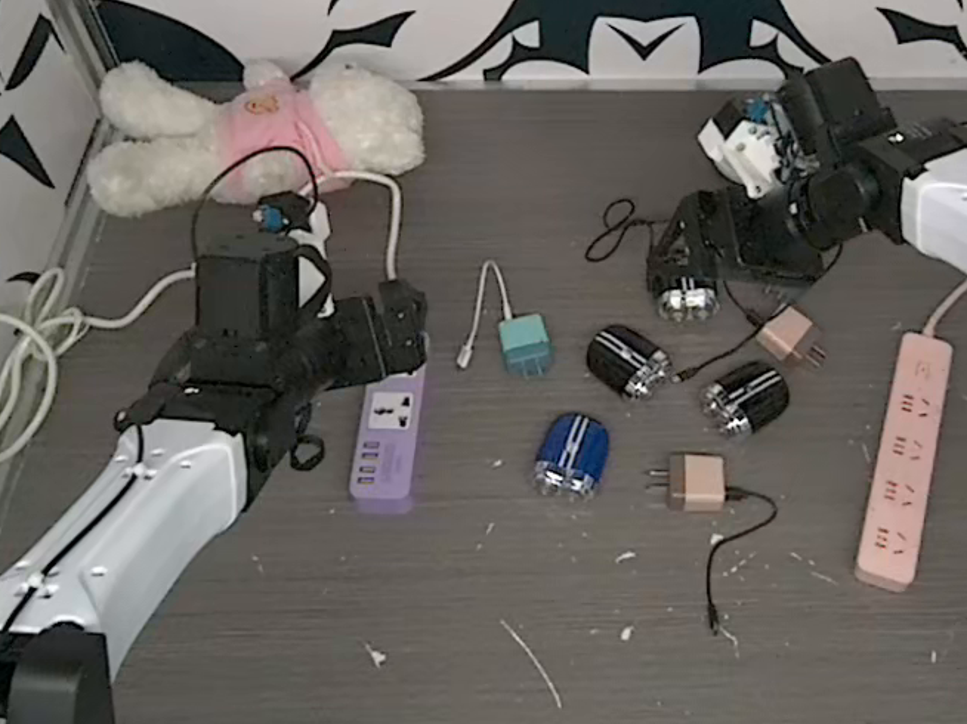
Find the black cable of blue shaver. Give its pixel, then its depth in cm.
(735, 491), 91.7 cm
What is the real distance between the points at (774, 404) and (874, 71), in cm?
45.8
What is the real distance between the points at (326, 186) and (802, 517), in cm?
53.6
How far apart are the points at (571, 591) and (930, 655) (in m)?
0.280
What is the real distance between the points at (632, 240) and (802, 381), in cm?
20.1
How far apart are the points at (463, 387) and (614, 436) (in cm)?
14.0
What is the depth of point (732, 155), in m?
0.882
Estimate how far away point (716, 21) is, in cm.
119.9
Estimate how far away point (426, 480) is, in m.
0.920
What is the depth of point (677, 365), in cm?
99.4
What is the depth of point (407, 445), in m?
0.928
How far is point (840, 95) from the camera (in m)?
0.777
